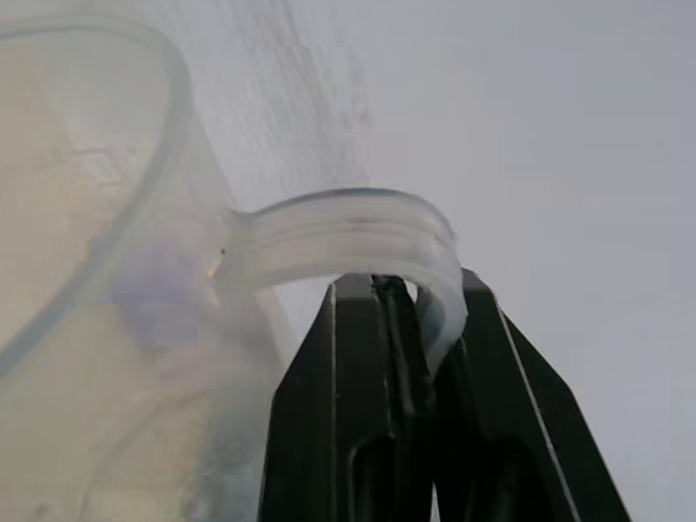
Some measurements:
Between the spot at (x=271, y=34) and the spot at (x=400, y=265), the nearer to the camera turns out to be the spot at (x=400, y=265).
Looking at the spot at (x=54, y=226) and the spot at (x=435, y=392), what sits nearer the lens is the spot at (x=435, y=392).
The camera depth at the spot at (x=406, y=300) is 3in.
The spot at (x=411, y=340) has a depth from the camera of 3in.
